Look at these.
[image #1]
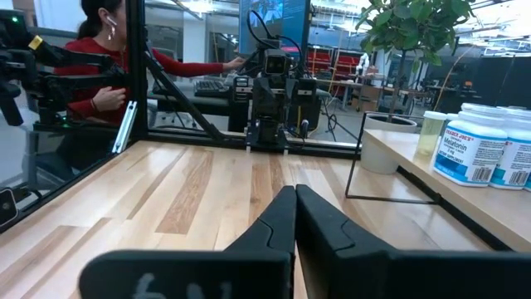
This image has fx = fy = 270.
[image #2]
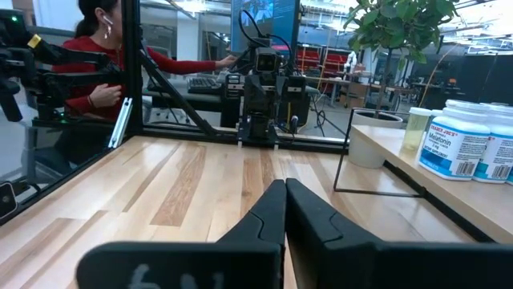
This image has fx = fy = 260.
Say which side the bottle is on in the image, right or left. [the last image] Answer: right
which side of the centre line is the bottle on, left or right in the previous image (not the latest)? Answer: right
